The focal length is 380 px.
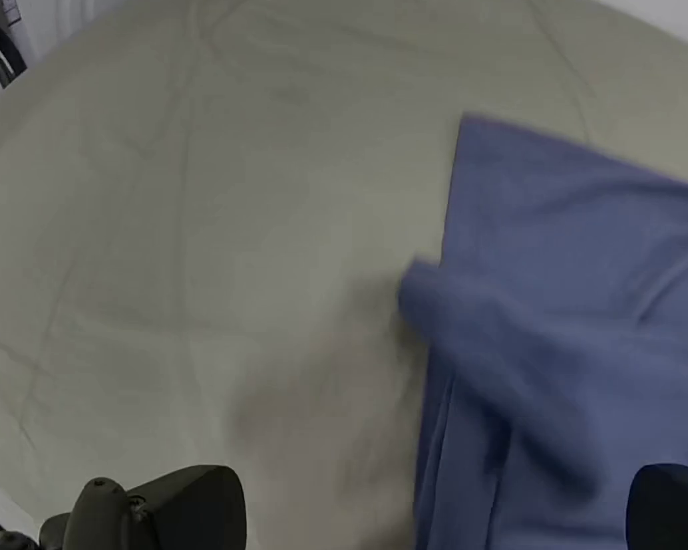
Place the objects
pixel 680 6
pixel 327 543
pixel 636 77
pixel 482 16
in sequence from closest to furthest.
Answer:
pixel 327 543 < pixel 636 77 < pixel 482 16 < pixel 680 6

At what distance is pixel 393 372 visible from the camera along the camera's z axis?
0.18 meters

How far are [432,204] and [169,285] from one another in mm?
170

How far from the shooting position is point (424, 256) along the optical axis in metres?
0.21

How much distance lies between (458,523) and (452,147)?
0.24m

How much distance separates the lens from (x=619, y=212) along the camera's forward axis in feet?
0.73

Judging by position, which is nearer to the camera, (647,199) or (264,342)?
(264,342)

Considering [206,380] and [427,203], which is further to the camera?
[427,203]

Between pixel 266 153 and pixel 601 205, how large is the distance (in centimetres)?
24.9

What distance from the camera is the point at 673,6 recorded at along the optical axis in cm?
58.1

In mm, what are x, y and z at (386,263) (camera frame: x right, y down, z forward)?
(24, -6, 213)

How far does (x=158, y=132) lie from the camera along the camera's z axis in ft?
0.98

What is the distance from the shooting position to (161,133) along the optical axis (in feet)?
0.98

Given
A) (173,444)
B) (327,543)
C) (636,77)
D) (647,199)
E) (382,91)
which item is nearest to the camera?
(327,543)

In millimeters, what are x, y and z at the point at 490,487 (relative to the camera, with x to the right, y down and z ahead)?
(63, 99, 146)

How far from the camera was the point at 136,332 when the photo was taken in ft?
0.67

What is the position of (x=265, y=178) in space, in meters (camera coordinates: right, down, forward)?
(-0.056, -0.065, 0.255)

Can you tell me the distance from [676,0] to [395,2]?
888 millimetres

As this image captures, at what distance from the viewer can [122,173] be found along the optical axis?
0.906 ft

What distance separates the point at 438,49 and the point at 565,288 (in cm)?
30.4

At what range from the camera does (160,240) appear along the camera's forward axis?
0.24m

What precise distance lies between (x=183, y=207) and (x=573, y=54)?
48.3 cm

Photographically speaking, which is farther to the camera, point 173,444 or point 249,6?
point 249,6
